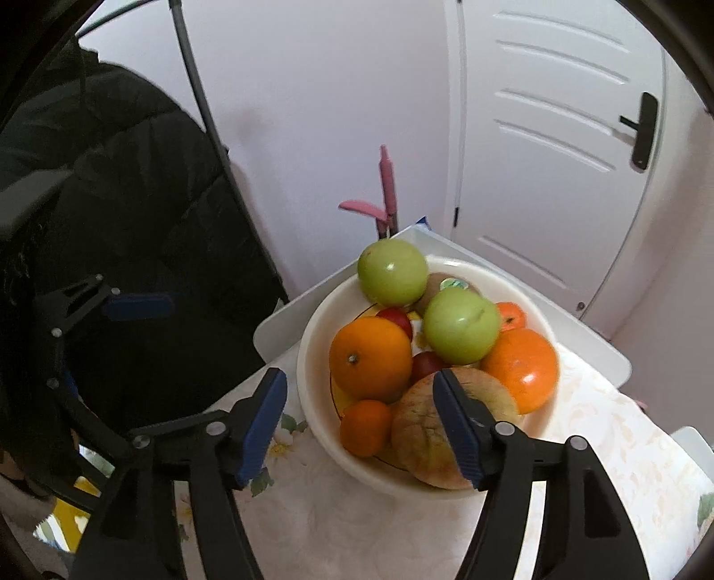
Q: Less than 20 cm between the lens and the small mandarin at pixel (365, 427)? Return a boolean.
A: true
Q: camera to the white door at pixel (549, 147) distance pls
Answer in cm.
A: 65.6
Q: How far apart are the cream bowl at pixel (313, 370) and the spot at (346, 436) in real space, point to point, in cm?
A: 5.6
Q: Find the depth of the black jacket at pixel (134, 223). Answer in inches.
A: 9.6
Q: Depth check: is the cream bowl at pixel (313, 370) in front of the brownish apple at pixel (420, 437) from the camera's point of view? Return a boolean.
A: false
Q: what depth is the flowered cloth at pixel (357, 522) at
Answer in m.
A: 0.136
